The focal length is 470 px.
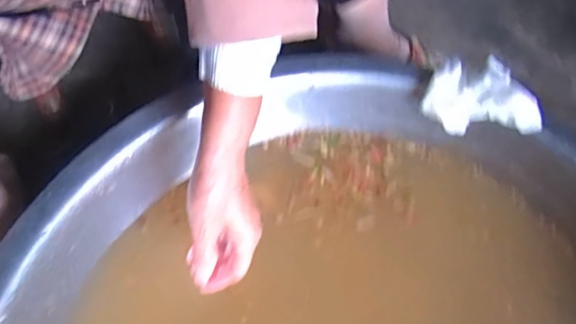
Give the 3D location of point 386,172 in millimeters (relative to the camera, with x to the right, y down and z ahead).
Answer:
(112, 11, 549)

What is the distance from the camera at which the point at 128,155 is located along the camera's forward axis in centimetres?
44.7

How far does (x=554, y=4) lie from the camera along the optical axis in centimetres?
82.9

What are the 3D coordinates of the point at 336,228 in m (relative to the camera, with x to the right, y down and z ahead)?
(0.051, 0.070, 0.521)

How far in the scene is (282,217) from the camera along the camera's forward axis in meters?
0.520

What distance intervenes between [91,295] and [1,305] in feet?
0.323

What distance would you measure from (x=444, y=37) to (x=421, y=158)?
29.6 centimetres

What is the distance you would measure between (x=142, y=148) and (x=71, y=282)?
14.2 cm

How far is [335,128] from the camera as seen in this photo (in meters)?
0.566

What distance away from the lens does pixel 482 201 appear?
0.544m

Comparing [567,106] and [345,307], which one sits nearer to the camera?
[345,307]

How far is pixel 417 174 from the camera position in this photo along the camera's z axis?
552mm

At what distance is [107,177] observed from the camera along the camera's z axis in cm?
44.2

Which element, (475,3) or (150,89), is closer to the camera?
(150,89)

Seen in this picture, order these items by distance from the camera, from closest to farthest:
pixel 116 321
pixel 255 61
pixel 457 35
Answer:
1. pixel 255 61
2. pixel 116 321
3. pixel 457 35

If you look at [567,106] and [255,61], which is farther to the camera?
[567,106]

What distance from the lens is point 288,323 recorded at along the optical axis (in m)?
0.478

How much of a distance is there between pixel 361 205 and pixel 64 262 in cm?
30.4

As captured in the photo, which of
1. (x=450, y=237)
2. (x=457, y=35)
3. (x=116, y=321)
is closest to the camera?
(x=116, y=321)

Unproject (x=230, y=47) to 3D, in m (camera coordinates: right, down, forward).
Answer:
(-0.044, -0.087, 0.354)

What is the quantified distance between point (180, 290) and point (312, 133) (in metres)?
0.224

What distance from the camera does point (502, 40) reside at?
2.485 ft

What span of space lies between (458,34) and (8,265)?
69.6cm
